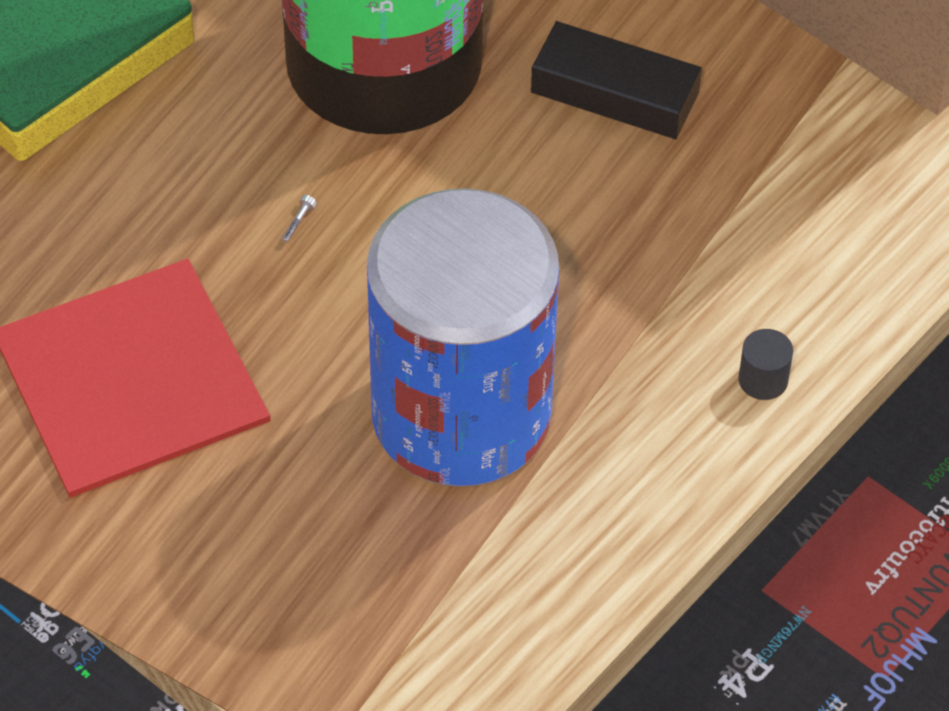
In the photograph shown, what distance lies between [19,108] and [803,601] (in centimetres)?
83.1

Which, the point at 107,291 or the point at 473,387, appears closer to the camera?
the point at 473,387

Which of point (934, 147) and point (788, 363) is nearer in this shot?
point (788, 363)

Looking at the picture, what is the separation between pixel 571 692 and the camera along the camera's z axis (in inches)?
48.62

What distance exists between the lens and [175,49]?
55.51 inches

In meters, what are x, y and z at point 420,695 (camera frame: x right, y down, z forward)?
(-0.021, 0.133, 1.233)

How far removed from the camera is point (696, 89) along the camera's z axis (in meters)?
1.395

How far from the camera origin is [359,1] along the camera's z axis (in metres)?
1.319

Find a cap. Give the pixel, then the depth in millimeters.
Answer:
[765, 364], 1297 millimeters

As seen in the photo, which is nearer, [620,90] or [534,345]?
[534,345]

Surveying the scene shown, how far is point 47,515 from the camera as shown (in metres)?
1.277

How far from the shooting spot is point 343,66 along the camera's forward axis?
1357 mm

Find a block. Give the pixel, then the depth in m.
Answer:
(615, 80), 1.384 m

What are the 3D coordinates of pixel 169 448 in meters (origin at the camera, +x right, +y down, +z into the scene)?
(-0.124, 0.038, 1.291)

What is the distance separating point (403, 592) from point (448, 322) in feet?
0.406

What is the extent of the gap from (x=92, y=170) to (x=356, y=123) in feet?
0.382

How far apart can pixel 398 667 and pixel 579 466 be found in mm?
119

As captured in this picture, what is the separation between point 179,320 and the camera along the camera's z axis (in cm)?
132.7

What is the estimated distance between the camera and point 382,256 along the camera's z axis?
1.216 m
